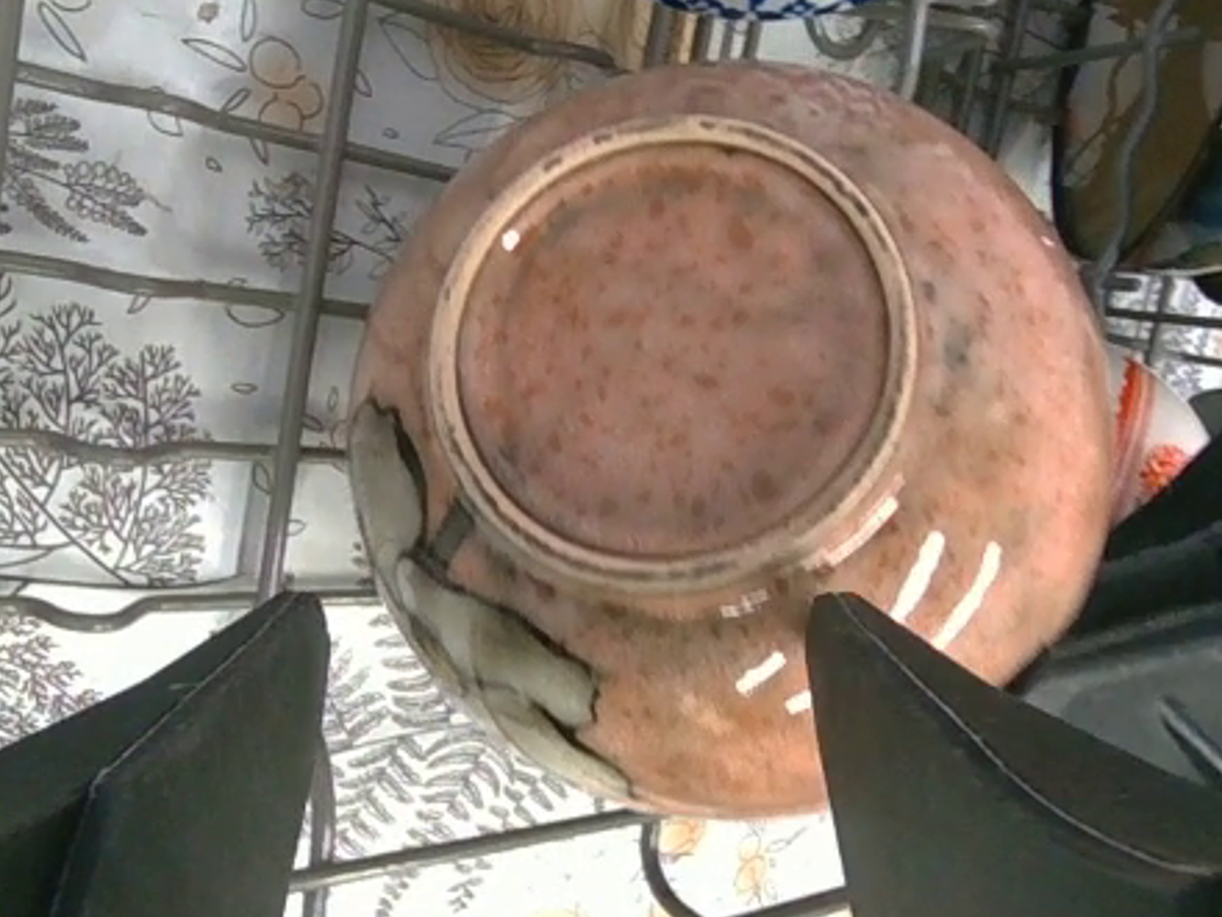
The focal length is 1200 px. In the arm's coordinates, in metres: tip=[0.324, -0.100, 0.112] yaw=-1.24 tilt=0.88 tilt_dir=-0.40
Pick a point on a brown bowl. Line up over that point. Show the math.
Brown bowl: at (734, 365)
Spot straight below the gripper: (488, 564)
Gap right in the picture ≈ 0.027 m
Gap up in the picture ≈ 0.028 m
Picture right, in the arm's axes = (cos(yaw), sin(yaw)) = (cos(-1.24), sin(-1.24)) = (0.325, -0.946)
Picture up, in the arm's axes = (-sin(yaw), cos(yaw)) = (0.946, 0.325)
Move = gap right · picture right + gap up · picture up = 0.027 · (0.325, -0.946) + 0.028 · (0.946, 0.325) = (0.035, -0.016) m
New position = tip + move = (0.324, -0.100) + (0.035, -0.016) = (0.359, -0.116) m
Length of the move = √(0.035² + (-0.016)²) = 0.038 m
Lined up before moving (within 0.02 m)? 0.038 ≥ 0.02, so no
